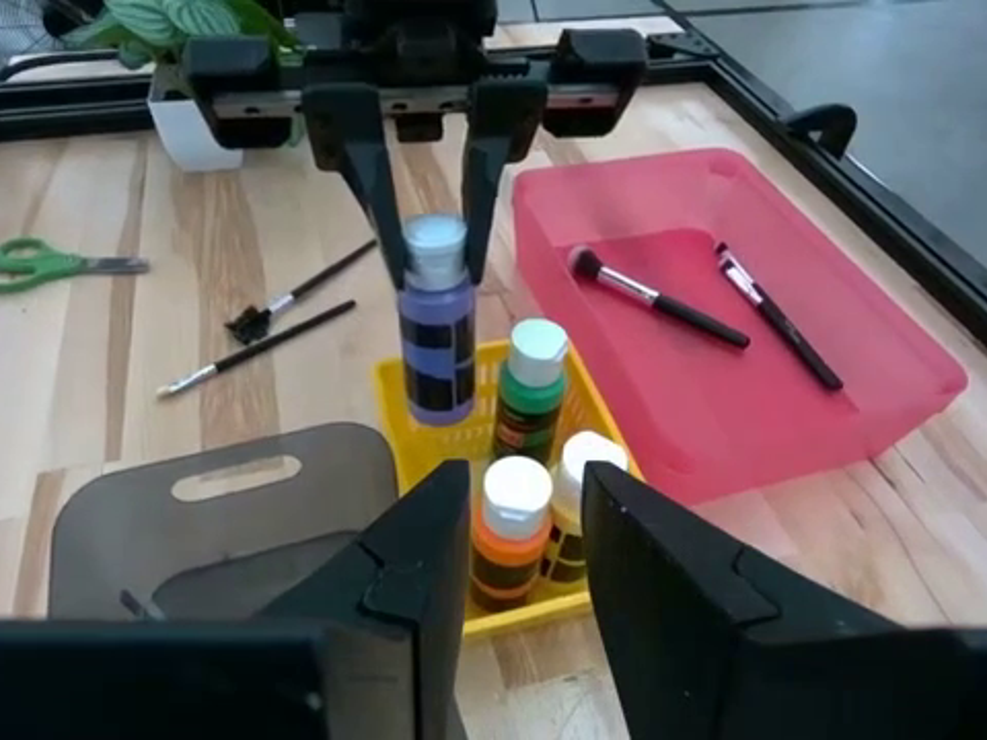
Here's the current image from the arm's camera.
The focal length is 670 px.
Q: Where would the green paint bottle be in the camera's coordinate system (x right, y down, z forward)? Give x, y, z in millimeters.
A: 32, 13, 326
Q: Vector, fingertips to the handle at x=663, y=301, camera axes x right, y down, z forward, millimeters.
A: 129, -69, 365
